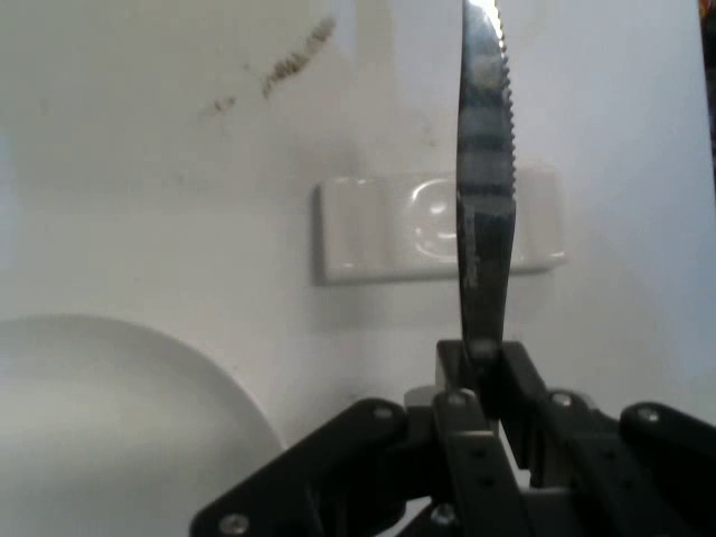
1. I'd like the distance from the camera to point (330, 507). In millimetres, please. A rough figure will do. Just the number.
119
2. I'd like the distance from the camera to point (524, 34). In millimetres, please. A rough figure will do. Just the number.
293
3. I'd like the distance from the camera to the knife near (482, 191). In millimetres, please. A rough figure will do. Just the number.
172
